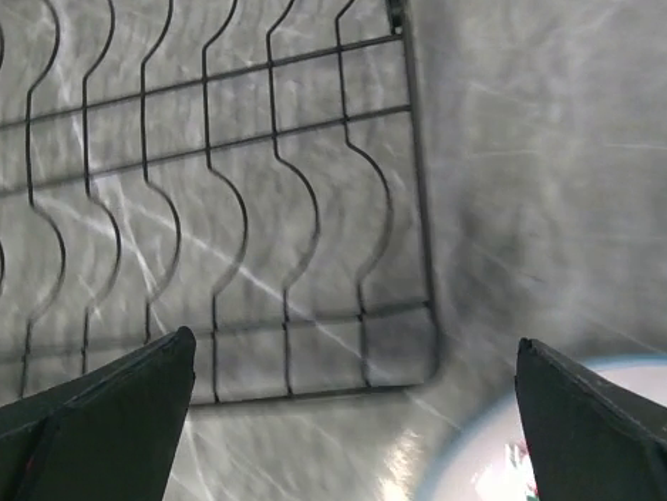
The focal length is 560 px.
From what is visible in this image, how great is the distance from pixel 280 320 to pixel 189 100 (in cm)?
13.4

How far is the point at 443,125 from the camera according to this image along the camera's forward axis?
276 mm

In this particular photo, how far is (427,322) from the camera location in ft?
0.854

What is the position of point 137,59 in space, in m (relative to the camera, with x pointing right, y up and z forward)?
(-0.111, 0.109, 0.332)

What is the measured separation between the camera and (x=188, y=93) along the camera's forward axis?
319 millimetres

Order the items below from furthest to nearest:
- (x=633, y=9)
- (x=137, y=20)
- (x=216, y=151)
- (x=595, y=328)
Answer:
(x=137, y=20), (x=216, y=151), (x=633, y=9), (x=595, y=328)

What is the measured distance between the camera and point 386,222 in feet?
0.902

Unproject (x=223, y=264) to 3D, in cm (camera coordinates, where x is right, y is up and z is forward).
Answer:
(-5.7, -0.7, 29.5)

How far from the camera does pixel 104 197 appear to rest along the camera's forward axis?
1.057ft

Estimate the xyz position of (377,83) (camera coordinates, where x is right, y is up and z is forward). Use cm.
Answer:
(2.3, 8.5, 29.0)

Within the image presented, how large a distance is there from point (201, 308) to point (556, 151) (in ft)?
0.634

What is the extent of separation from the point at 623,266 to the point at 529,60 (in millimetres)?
109

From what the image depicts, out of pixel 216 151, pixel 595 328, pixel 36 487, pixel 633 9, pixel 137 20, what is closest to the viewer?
pixel 36 487

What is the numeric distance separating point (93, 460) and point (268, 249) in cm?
19.5

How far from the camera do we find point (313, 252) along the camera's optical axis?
283mm

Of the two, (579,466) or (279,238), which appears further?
(279,238)

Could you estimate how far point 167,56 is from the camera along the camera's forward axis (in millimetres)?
326

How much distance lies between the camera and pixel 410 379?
0.258 metres

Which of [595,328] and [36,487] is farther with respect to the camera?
[595,328]

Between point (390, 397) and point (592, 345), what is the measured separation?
95 millimetres

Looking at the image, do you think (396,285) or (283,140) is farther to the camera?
(283,140)

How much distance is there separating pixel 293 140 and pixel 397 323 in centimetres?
11.1

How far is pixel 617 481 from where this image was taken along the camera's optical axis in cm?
8.2
